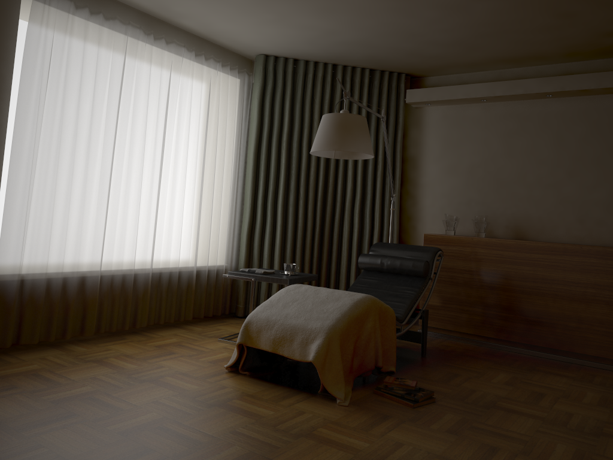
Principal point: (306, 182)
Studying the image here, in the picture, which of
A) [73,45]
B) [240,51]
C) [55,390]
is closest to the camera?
[55,390]

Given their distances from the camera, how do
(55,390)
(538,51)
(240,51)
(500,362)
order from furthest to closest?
(240,51) > (538,51) > (500,362) > (55,390)

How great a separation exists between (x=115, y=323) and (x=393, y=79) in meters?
3.36

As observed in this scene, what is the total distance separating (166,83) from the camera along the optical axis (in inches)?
166

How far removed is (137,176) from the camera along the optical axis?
4016 millimetres

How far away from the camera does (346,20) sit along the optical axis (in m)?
4.01

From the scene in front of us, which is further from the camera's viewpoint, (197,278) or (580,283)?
(197,278)

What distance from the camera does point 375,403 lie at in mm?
2803

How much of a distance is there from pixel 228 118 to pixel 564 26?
2834 mm

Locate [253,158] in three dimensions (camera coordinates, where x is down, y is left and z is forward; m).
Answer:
(-0.22, 0.49, 4.94)

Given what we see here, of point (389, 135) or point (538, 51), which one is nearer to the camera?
point (538, 51)

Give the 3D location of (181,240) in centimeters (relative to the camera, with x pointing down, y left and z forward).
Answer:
(48, 104, 441)

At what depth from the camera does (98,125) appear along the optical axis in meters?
3.74

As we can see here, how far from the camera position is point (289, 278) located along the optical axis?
148 inches

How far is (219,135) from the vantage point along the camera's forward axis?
475cm

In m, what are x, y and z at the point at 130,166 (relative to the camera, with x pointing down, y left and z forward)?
(-0.12, 1.31, 3.94)

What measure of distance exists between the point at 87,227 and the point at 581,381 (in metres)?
3.51

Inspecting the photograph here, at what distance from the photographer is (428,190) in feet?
17.2

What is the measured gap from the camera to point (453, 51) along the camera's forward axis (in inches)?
179

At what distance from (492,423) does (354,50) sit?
3182 mm

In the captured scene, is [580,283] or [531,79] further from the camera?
[531,79]

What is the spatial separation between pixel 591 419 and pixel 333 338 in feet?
4.65

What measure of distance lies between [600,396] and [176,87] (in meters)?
3.68
